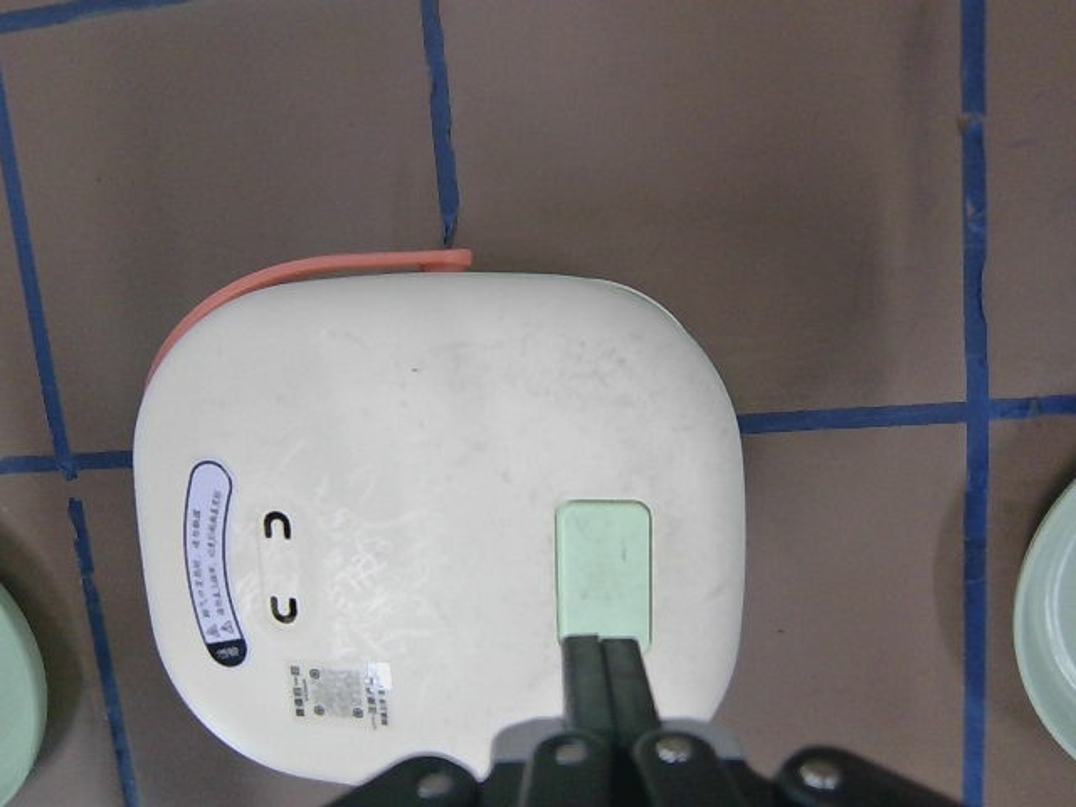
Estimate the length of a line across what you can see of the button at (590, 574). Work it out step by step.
Real size ≈ 2.6 cm
Edges: (557, 574), (651, 574)
Apparent size = 651 − 557 = 94 px
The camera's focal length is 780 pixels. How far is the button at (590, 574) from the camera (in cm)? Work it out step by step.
Depth = focal length × real size / apparent size = 780 × 2.6 / 94 = 21.6 cm
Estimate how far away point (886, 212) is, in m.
0.359
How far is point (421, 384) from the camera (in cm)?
21.4
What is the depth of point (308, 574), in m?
0.227
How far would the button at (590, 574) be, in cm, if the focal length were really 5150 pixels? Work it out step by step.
Depth = focal length × real size / apparent size = 5150 × 2.6 / 94 = 142.4 cm
